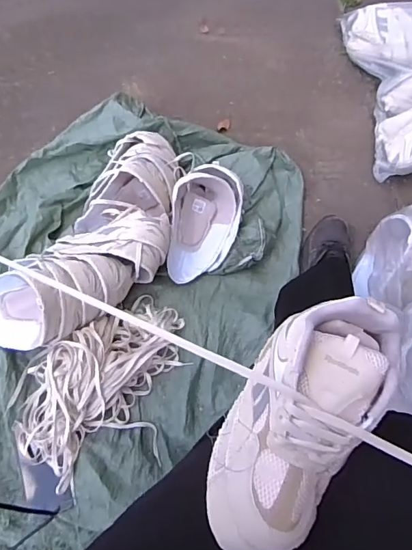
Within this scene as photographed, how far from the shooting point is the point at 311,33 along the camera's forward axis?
125.1cm

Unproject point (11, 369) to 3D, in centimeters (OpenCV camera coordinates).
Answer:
(-36.6, 17.5, 82.5)

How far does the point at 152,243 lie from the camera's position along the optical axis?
2.621 ft

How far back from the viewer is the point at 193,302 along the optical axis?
905mm

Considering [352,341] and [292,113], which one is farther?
[292,113]

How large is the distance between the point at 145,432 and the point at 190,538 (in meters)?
0.392

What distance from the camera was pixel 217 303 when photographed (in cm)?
90.7

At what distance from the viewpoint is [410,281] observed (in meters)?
0.803

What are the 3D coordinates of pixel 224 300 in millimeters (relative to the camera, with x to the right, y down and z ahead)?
(38, 51, 912)

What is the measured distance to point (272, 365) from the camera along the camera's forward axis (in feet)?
1.354

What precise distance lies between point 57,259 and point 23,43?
779mm

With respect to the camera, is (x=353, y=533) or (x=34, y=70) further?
(x=34, y=70)

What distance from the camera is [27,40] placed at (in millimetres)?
1191

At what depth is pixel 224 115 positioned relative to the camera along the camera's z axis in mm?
1124

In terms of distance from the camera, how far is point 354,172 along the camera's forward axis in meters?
1.066

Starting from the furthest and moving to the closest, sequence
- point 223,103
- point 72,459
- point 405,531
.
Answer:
point 223,103 > point 72,459 > point 405,531

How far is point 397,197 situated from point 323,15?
2.163 feet

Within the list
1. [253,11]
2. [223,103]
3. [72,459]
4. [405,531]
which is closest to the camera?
[405,531]

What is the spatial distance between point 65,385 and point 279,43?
1.083 meters

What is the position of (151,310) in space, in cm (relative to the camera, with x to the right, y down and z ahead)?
(-10.9, 6.9, 87.3)

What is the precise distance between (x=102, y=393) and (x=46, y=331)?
0.481 feet

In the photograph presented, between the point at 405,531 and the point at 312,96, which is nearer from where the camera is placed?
the point at 405,531

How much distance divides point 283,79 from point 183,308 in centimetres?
72.2
